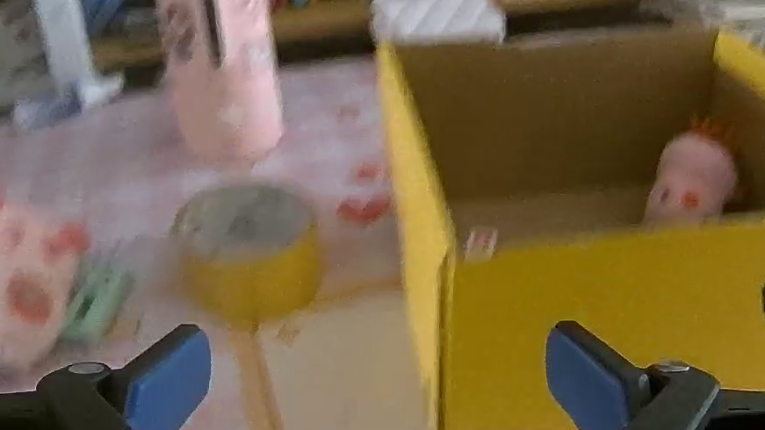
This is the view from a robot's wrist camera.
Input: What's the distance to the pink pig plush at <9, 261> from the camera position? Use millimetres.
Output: approximately 306 mm
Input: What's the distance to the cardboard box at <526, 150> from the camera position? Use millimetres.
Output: approximately 422 mm
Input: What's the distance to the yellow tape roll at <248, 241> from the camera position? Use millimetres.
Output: approximately 354 mm
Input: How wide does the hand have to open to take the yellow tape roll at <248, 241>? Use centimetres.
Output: approximately 7.7 cm
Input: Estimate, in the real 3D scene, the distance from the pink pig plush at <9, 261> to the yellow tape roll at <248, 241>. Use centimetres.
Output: approximately 13.3 cm
